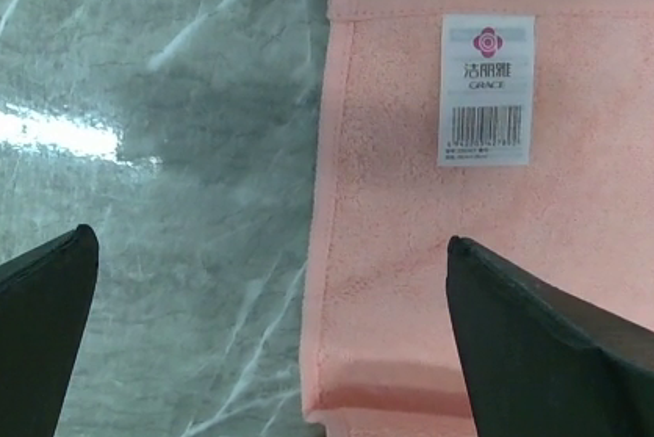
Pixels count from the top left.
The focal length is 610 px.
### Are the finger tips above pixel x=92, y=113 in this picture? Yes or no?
No

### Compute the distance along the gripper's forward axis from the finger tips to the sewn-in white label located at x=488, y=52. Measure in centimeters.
Approx. 7.8 cm

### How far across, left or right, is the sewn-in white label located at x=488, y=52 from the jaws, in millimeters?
69 mm to the right

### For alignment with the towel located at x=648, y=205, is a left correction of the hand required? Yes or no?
No

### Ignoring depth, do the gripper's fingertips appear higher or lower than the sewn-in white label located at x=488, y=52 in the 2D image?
Lower

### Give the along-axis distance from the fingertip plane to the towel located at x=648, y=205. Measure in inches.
Approx. 2.2 in

